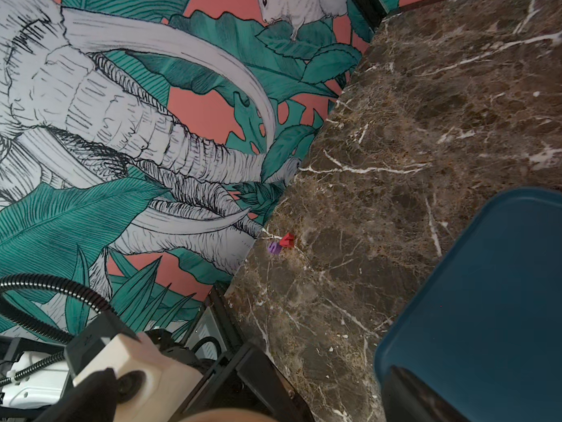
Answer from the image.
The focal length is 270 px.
Suppose a camera move to centre the blue tray @ (514,332) is too large. Which side of centre will the blue tray @ (514,332) end up on, left or right?
Options: right | left
=> left
If this image were projected onto a see-through screen, is the blue tray @ (514,332) on the left or right for viewers behind the screen?
Options: right | left
=> left
